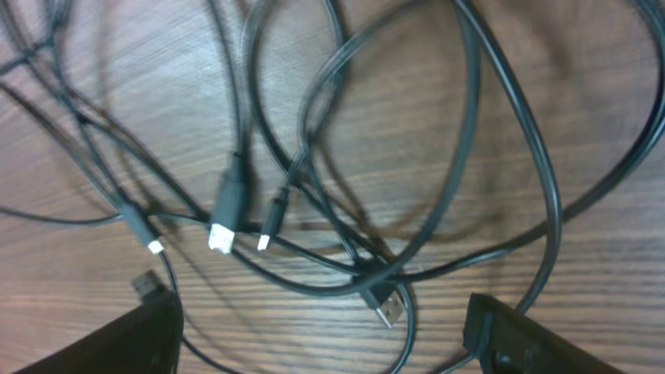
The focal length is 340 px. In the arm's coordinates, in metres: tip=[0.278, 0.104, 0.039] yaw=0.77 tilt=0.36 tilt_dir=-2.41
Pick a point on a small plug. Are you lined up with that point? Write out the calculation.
Small plug: pixel (232, 202)
Going straight down, the gripper lands at: (374, 223)
Error right in the image ≈ -0.064 m
Error up in the image ≈ 0.002 m
Image right, in the arm's axes = (cos(yaw), sin(yaw)) = (cos(0.77), sin(0.77)) = (0.718, 0.696)
Image up, in the arm's axes = (-sin(yaw), cos(yaw)) = (-0.696, 0.718)
Move = error right × image right + error up × image up = -0.064 × (0.718, 0.696) + 0.002 × (-0.696, 0.718) = (-0.047, -0.043) m
Target = tip + move = (0.278, 0.104) + (-0.047, -0.043) = (0.231, 0.061) m
Length of the move = √((-0.047)² + (-0.043)²) = 0.064 m
Lined up (within 0.02 m)? 0.064 ≥ 0.02, so no
